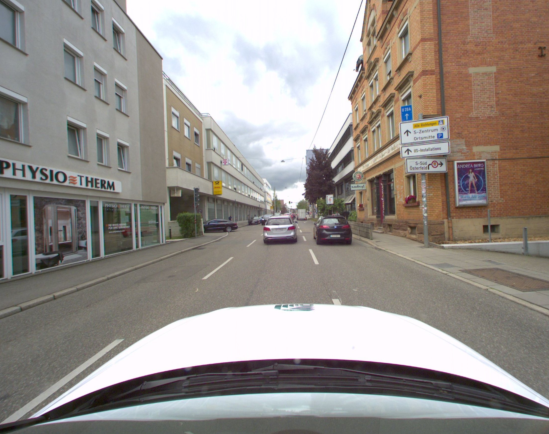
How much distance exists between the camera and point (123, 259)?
9815 millimetres

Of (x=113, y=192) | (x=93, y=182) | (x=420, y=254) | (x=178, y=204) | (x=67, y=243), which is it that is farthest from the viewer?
(x=178, y=204)

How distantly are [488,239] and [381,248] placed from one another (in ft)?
13.8

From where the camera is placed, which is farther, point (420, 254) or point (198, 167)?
point (198, 167)

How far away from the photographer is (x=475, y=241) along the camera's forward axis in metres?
8.91

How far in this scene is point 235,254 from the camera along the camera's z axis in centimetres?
978

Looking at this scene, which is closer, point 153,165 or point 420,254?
point 420,254

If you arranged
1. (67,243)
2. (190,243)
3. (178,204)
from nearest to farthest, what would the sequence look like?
(67,243)
(190,243)
(178,204)

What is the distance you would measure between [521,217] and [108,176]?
17.5 meters

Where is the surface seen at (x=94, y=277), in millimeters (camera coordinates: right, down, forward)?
(-5077, 1675, 7221)

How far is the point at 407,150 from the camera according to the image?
921 centimetres

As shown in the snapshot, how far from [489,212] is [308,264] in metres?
7.66

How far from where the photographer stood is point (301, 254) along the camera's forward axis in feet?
29.7

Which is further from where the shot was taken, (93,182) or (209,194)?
(209,194)

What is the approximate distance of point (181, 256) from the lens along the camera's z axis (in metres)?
10.7

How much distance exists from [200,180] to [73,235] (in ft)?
54.2

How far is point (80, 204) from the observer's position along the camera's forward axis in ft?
31.8

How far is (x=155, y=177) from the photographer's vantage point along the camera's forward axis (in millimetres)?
14545

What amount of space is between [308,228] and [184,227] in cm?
1137

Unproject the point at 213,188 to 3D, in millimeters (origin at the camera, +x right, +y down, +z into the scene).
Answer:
(-7134, -3385, 28995)

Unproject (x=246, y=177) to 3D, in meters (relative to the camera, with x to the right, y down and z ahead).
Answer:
(-5.71, -8.19, 50.55)

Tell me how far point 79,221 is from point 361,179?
16570 mm

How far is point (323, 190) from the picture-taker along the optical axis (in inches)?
1459
